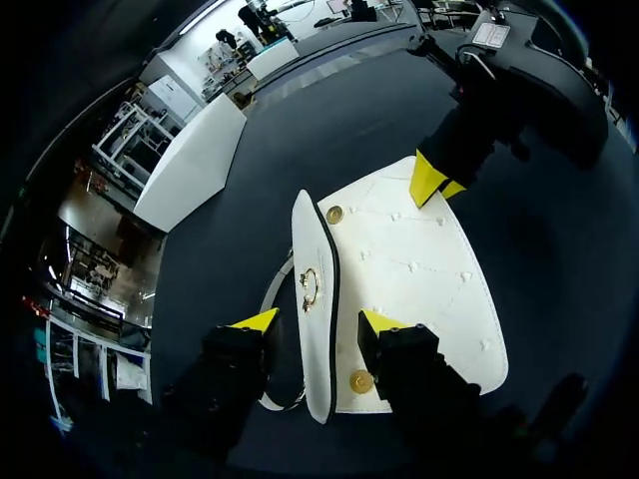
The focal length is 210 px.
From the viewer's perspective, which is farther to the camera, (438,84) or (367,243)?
(438,84)

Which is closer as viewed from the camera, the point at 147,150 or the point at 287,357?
the point at 287,357

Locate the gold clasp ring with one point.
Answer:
(309, 286)

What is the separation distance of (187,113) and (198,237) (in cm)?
492.4

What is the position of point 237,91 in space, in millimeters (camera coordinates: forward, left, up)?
(4050, 2045, 3650)

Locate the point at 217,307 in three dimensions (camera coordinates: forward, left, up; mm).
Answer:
(289, 159, -109)

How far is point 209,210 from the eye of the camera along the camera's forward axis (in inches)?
17.48

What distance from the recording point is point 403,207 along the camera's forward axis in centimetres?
16.3

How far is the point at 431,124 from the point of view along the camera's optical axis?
250 millimetres

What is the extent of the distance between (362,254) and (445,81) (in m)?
0.41

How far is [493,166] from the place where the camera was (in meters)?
0.18

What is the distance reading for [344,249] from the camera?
0.583 ft

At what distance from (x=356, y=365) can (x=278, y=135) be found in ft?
1.55

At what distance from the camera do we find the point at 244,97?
404.2 centimetres

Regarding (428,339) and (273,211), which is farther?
(273,211)

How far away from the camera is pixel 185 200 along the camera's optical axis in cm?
45.5

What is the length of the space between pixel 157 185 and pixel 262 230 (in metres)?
0.34

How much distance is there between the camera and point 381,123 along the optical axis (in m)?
0.30
